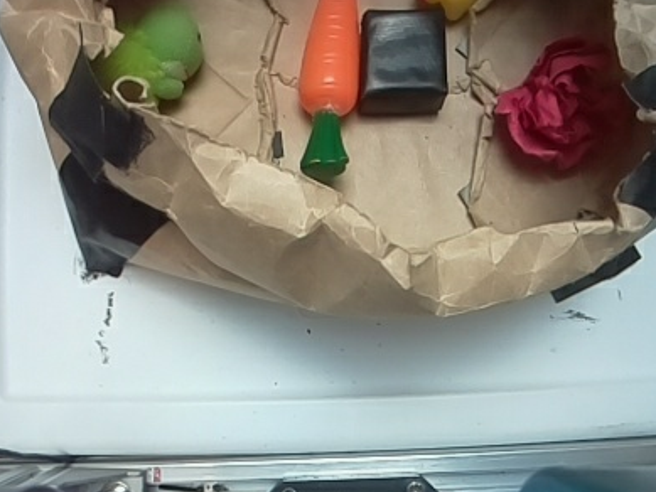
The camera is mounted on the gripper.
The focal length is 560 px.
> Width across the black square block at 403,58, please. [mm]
That'd be about 42 millimeters.
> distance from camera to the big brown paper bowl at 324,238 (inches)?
The depth is 6.6 inches.
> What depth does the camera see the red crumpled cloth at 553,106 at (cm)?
25.8 centimeters from the camera.
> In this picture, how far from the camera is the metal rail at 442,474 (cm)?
Its depth is about 27.8 centimeters.
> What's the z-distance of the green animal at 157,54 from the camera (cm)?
I'd estimate 26.1 centimeters.
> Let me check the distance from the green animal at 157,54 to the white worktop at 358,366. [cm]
About 18.1 centimeters apart.
